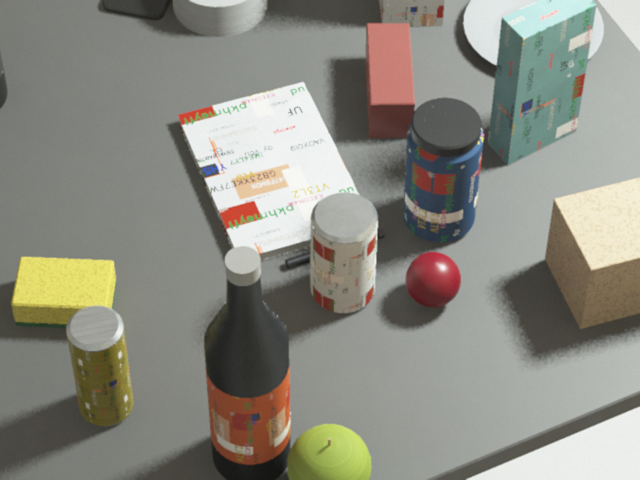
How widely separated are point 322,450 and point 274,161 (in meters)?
0.41

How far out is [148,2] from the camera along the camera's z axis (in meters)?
2.21

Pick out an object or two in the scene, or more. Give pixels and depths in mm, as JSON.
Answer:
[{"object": "book", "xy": [266, 167], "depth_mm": 2040}, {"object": "can", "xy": [100, 365], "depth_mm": 1762}]

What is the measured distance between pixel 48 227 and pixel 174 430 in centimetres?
29.5

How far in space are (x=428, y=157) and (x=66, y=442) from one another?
1.493ft

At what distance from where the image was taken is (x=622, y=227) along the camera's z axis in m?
1.88

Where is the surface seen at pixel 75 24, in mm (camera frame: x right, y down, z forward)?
(-284, -251, 2197)

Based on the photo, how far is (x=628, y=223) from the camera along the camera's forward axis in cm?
188.3

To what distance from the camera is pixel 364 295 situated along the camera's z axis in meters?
1.92

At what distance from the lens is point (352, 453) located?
5.733 feet

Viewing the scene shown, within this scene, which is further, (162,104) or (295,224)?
(162,104)

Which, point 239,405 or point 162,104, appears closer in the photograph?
point 239,405

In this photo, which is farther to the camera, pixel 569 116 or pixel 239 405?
pixel 569 116

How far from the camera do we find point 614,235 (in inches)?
73.75

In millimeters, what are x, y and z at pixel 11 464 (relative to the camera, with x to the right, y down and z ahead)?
(-297, 216, 1818)

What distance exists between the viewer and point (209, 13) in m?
2.16

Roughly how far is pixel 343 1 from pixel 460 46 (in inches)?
6.03

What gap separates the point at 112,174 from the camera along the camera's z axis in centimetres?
205.1
